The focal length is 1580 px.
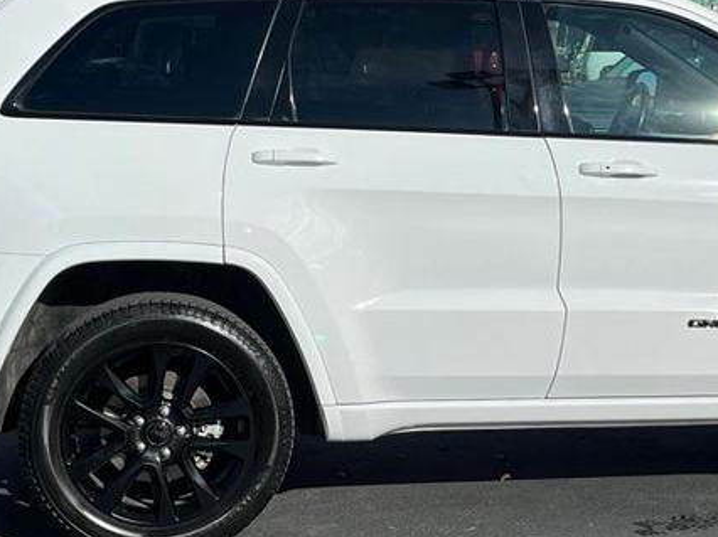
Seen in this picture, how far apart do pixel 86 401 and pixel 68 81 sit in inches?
39.7

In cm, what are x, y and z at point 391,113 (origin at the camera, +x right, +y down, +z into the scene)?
(11, -50, 509)

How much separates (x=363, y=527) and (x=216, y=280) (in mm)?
1016

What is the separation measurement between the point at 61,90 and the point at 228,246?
2.39ft

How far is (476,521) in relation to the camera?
219 inches

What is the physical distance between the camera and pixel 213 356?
5.04 meters

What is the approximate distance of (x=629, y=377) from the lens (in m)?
5.15

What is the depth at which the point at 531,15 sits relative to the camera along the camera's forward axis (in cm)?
523

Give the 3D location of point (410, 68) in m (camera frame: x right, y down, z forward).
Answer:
(0.17, -0.65, 5.16)

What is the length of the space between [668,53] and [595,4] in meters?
0.30

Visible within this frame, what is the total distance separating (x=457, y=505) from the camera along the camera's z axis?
5743 millimetres

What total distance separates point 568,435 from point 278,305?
7.14 feet

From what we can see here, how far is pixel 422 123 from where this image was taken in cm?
508

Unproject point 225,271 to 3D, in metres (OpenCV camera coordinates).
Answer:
(-0.43, 0.01, 5.14)

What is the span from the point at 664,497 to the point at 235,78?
2227mm

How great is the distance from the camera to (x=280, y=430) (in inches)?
199

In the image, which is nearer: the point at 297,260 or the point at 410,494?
the point at 297,260

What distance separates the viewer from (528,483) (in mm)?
6016

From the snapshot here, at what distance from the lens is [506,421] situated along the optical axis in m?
5.20
